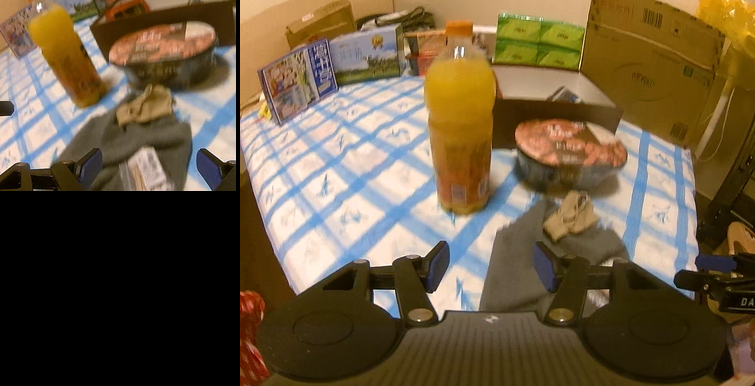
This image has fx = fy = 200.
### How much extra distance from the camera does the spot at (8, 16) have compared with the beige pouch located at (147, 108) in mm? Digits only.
1189

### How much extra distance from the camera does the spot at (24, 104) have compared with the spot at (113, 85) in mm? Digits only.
125

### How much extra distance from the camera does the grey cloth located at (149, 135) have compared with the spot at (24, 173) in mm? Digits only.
222

